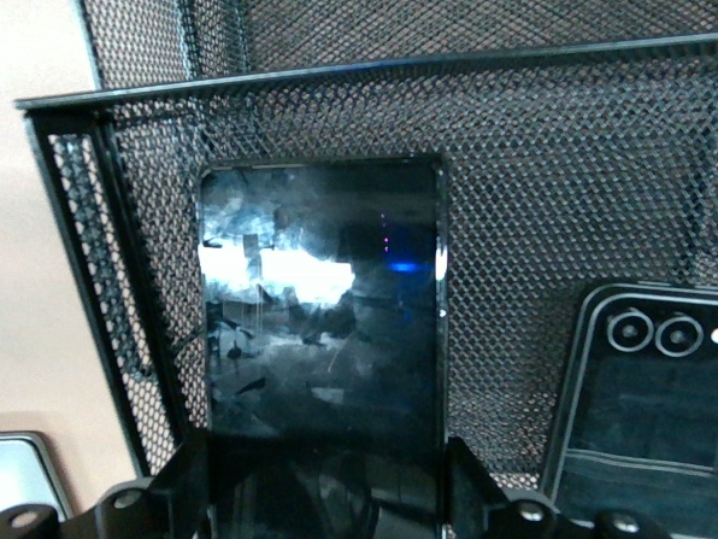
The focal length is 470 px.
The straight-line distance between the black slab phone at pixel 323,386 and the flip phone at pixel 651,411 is 0.10 m.
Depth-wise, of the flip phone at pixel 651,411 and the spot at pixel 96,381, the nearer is the flip phone at pixel 651,411.
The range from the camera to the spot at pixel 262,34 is 0.25 m.
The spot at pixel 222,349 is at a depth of 0.14 m.
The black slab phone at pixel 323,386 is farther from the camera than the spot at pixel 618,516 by 0.04 m.
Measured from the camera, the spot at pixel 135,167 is 0.14 m away.
